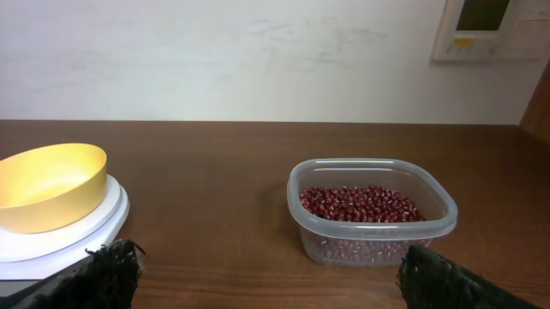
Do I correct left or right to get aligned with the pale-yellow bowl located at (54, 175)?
left
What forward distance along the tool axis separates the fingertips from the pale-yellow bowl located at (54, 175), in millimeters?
226
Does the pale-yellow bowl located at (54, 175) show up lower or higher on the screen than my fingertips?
Higher.
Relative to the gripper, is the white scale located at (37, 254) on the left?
Yes.
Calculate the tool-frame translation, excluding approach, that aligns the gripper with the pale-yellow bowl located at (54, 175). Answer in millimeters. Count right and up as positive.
[-271, -95]
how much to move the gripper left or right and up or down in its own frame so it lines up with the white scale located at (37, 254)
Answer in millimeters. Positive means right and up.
[-226, -126]
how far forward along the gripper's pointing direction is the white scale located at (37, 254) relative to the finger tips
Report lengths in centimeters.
12.7
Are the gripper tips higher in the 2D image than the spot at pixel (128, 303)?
Yes.
